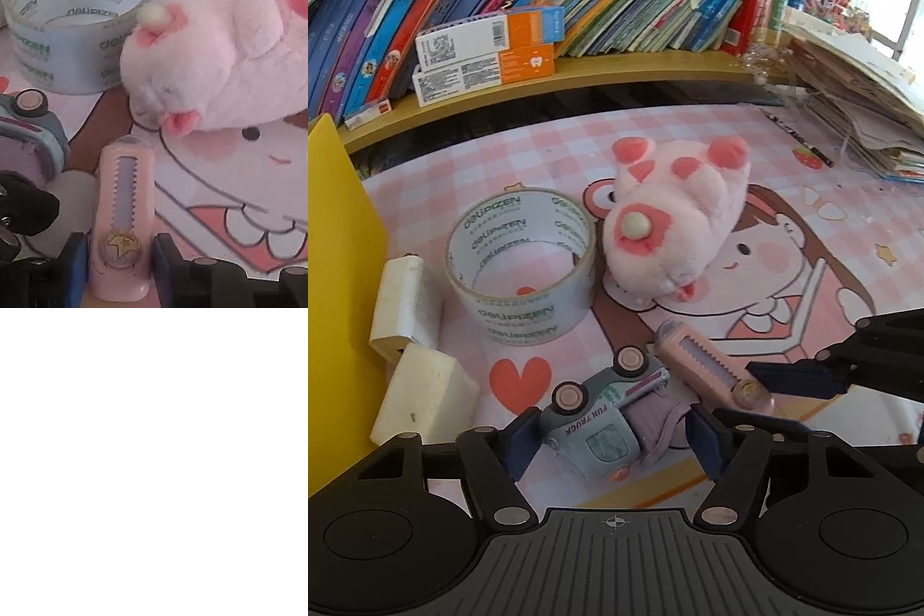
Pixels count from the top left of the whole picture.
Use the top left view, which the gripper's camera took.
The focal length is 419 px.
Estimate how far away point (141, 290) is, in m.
0.146
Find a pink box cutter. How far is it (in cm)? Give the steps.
Pixel: (126, 219)
Edges: (94, 216), (154, 221)
Span in pixels = √((154 − 94)² + (221 − 216)²) = 60 px
True span ≈ 2.3 cm
Depth = focal length × true span ÷ span in pixels = 419 × 2.3 ÷ 60 = 16.1 cm
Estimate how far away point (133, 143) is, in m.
0.205
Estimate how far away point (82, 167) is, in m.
0.197
